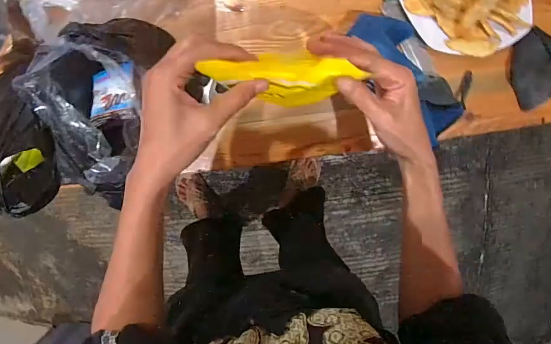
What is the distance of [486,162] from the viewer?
1.294 m

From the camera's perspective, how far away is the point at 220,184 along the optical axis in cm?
128.1

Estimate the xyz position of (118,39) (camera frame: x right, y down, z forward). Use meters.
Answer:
(-0.154, -0.132, 0.351)

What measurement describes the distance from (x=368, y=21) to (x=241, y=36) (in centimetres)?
17.8

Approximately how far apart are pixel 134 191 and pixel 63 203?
1223 mm

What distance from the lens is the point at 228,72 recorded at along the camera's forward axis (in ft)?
0.964

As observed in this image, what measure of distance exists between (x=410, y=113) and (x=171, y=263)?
1.313 metres

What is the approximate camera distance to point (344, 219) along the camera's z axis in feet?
4.396

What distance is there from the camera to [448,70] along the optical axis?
20.43 inches

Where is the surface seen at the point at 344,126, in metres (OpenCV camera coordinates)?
(0.102, -0.066, 0.568)

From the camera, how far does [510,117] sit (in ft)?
1.740

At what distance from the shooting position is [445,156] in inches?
50.89

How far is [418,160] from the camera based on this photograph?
35.7 cm

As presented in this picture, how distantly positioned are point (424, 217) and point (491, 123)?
26.6cm

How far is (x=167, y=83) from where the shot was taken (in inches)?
11.13

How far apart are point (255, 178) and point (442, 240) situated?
0.952 meters

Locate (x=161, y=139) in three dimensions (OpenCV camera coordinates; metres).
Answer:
(-0.087, -0.024, 0.291)
